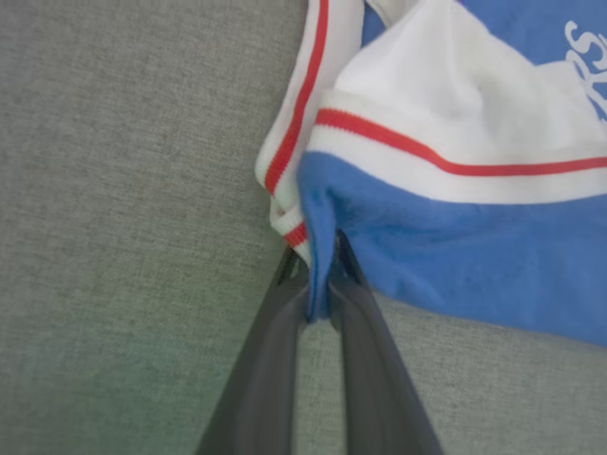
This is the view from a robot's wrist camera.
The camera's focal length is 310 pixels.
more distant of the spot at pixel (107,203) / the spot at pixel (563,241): The spot at pixel (563,241).
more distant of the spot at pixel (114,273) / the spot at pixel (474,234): The spot at pixel (474,234).
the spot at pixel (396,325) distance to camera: 0.116 metres.
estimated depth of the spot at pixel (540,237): 0.127 metres.
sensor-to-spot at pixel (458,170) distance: 0.112 metres.
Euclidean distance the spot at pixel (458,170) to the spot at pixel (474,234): 0.026 metres.
